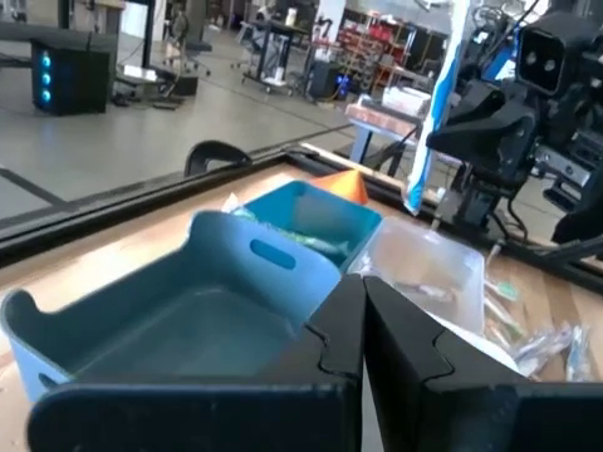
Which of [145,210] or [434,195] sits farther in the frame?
[434,195]

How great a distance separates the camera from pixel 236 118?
4.35m

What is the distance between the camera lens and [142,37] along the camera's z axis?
14.868 feet

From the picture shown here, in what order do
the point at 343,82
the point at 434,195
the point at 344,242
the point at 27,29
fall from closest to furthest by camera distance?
the point at 344,242, the point at 434,195, the point at 27,29, the point at 343,82

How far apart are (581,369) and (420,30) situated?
556.6cm

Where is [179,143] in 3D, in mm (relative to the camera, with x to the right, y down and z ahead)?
(-966, -652, 3281)

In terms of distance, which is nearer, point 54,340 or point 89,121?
point 54,340

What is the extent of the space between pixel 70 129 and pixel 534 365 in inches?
128.61

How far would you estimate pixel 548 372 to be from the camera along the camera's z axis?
15.91 inches

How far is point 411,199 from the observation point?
13.35 inches

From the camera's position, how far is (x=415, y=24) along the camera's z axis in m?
5.13

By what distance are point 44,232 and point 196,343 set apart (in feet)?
0.61

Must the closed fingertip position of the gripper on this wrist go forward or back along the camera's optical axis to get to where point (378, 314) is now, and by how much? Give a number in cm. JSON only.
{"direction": "back", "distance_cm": 2.8}

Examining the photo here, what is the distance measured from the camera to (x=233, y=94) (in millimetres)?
5312

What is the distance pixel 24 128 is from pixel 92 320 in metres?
3.06

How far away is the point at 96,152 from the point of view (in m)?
2.74

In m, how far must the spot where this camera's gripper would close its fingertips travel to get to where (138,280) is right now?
0.25

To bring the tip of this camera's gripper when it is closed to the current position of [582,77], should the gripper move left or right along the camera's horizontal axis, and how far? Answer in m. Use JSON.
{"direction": "right", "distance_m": 0.200}

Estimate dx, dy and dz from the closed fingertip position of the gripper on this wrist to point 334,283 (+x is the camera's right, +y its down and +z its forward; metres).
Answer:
(0.012, 0.028, 0.231)

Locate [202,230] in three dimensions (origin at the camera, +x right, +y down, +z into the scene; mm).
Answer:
(-88, 4, 371)

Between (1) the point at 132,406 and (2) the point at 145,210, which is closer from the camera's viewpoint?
(1) the point at 132,406

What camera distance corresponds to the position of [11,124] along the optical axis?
108.32 inches

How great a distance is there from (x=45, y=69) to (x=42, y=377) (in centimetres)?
343.1

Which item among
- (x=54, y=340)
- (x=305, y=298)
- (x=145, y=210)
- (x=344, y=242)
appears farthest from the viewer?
(x=344, y=242)

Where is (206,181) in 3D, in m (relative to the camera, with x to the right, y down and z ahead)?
(-0.135, -0.064, 0.594)

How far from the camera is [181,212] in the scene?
52.1 centimetres

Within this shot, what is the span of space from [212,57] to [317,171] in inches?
225.41
